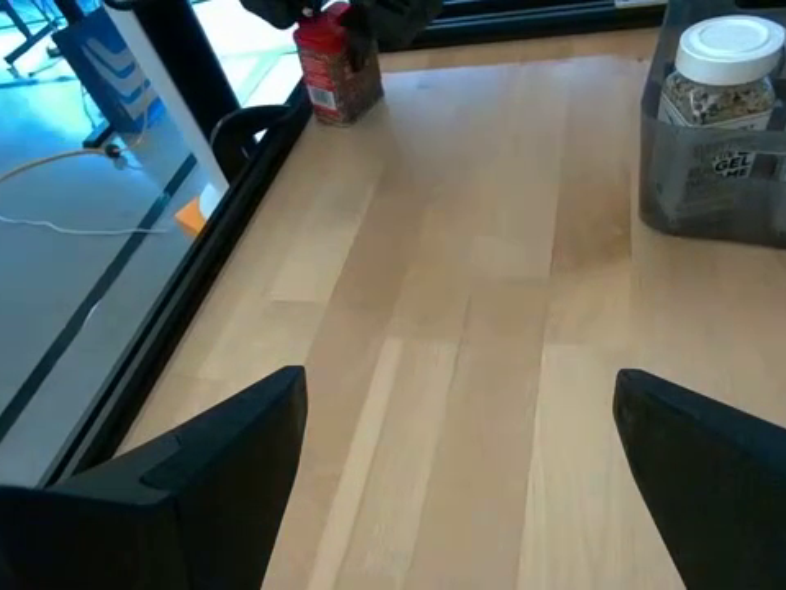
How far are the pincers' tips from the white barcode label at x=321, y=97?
approx 43.3cm
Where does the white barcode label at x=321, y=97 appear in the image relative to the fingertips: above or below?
above
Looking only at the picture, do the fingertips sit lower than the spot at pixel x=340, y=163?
yes
